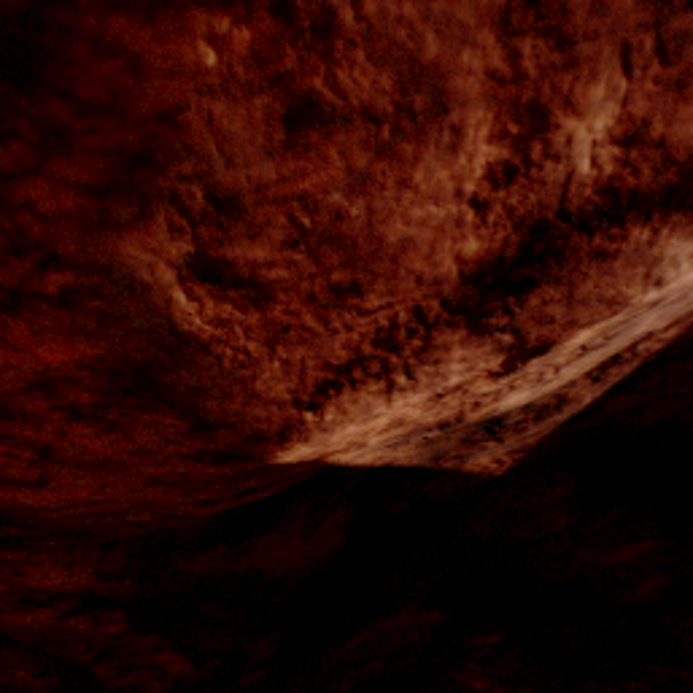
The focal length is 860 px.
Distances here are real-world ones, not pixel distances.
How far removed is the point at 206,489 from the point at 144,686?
1814 mm

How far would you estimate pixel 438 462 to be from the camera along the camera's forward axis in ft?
13.6

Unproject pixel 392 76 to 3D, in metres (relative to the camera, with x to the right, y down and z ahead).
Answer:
(0.09, -0.63, 2.18)

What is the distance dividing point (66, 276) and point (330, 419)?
3.51ft

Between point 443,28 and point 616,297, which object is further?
point 616,297

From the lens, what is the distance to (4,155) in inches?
82.5

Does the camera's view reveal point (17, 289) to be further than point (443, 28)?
Yes

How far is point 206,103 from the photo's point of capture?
2083 mm

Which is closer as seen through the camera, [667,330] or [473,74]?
[473,74]

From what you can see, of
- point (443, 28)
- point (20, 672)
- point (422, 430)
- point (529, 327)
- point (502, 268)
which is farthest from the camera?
point (20, 672)

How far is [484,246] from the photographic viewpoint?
265 centimetres

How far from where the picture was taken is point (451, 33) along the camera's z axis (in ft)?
7.05

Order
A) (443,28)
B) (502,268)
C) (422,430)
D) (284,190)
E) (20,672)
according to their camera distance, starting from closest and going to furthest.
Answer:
(443,28), (284,190), (502,268), (422,430), (20,672)

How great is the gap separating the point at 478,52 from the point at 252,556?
2.65 meters

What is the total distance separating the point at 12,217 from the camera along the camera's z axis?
7.19 feet

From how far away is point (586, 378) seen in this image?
399cm

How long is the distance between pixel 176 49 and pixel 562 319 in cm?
162

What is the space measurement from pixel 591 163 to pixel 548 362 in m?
1.03

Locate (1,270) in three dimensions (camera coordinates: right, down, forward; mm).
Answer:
(-947, -204, 2277)

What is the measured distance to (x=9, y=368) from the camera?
8.40ft

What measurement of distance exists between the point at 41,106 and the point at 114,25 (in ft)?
0.86

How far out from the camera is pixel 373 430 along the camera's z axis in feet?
10.9

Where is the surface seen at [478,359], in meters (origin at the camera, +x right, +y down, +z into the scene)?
(0.43, 0.06, 3.06)
